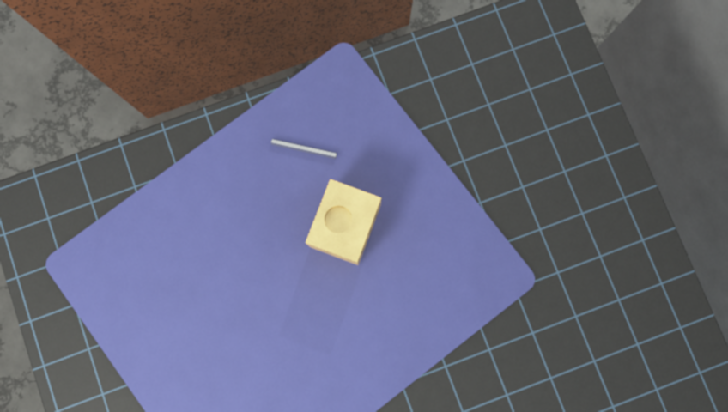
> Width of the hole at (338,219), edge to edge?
2.6cm.
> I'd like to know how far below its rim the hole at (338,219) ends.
1.0cm.
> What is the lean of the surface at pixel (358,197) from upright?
90°.
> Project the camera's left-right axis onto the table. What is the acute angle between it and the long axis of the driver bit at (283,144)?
13°.
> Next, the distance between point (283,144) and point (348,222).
11.8cm.
